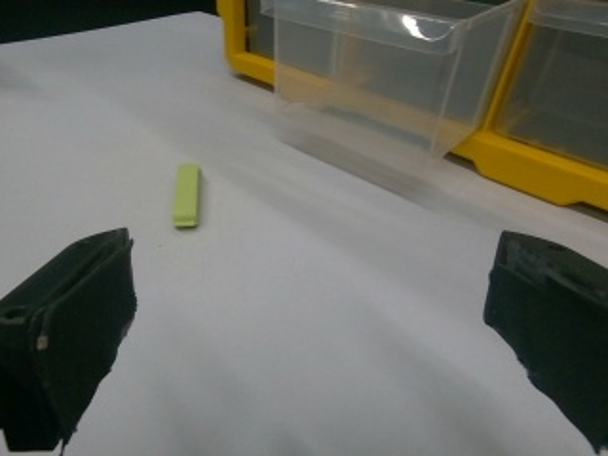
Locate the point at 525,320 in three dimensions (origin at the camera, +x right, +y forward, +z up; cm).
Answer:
(4.2, 8.3, -1.8)

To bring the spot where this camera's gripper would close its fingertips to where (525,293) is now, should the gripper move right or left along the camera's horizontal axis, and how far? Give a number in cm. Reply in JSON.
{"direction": "right", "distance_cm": 4.4}

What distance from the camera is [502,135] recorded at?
0.28 meters

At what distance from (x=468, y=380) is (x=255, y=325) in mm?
86

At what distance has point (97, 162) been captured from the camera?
0.893 feet

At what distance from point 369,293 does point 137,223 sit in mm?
130

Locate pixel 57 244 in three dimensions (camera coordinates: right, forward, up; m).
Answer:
(-0.130, 0.206, -0.009)

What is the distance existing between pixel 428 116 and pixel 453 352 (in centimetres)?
11.8

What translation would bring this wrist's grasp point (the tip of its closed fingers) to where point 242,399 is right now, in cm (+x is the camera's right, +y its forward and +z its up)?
(-2.1, 3.7, -5.7)

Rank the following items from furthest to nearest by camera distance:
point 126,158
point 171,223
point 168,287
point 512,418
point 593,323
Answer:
point 126,158, point 171,223, point 168,287, point 512,418, point 593,323

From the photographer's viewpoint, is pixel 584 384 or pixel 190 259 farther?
pixel 190 259

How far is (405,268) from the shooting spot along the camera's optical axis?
212mm

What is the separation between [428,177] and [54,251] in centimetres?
23.1

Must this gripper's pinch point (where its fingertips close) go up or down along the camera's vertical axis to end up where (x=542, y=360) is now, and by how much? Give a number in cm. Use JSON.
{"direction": "down", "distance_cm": 1.8}

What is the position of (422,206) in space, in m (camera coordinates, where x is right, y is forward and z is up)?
(0.071, 0.256, 0.013)

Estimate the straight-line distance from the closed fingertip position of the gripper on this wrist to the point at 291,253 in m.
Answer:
0.10

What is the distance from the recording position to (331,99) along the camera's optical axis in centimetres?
25.2

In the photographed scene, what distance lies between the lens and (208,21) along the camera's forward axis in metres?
0.59

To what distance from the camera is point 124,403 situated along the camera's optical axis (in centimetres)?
14.4

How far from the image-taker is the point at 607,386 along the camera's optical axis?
68mm

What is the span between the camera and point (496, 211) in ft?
0.84

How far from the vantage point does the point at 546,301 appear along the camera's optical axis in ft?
0.26

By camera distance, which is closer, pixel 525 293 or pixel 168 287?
pixel 525 293

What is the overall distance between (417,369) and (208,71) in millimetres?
372

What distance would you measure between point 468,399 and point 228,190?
0.17 metres

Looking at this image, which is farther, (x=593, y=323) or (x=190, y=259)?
(x=190, y=259)

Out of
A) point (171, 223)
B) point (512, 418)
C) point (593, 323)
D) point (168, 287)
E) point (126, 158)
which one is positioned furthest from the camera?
point (126, 158)
